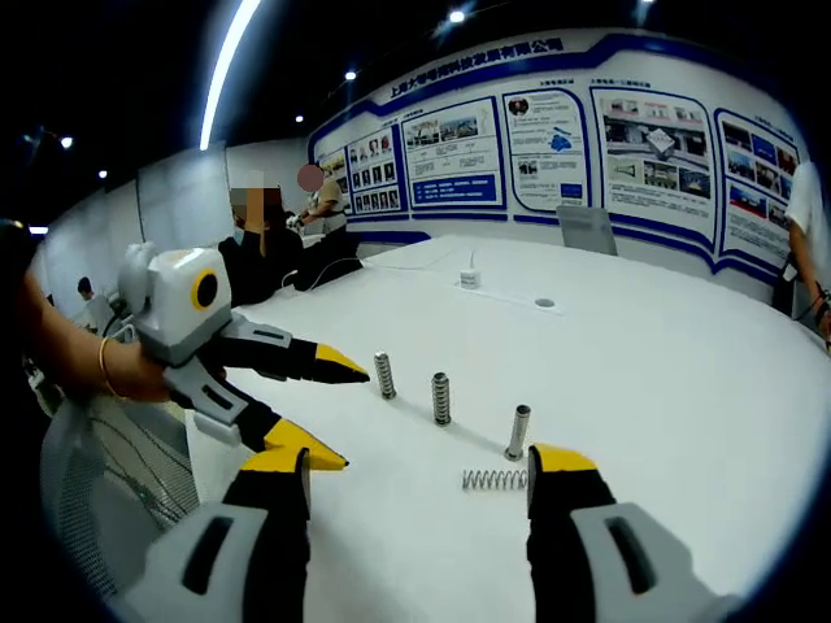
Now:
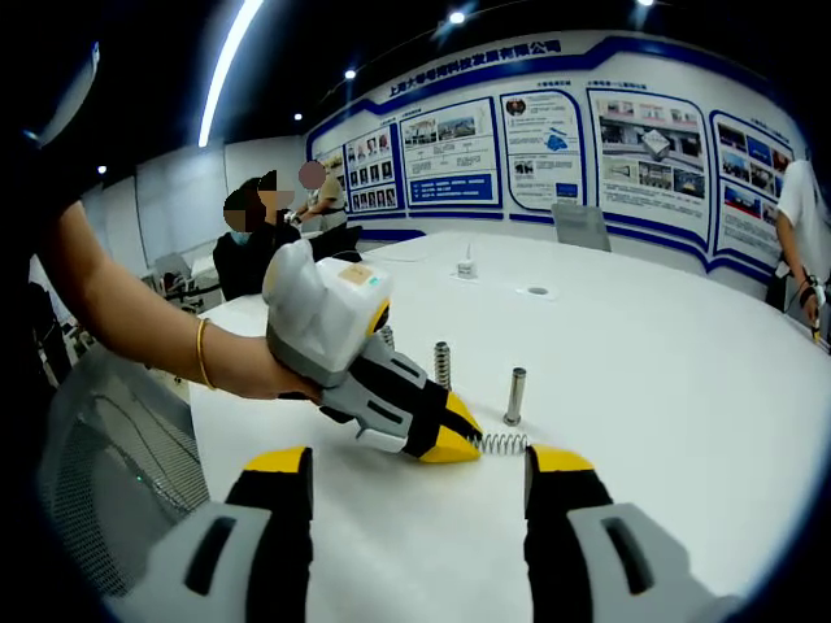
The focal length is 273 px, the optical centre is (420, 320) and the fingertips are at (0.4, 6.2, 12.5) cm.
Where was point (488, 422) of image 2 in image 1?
[489, 455]
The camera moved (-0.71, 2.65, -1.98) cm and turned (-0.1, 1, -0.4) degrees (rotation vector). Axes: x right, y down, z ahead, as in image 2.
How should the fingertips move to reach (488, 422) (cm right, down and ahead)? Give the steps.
In image 1: (489, 455)
Lens distortion: too large to triangulate
Estimated depth ~ 23.5 cm
Right of the camera ~ 6.3 cm
Down from the camera ~ 9.4 cm
From the fingertips = (right, down, depth) - fingertips = (6.3, 9.4, 23.5) - (0.4, 6.2, 12.5) = (5.9, 3.2, 11.0) cm
Between the fingers? no
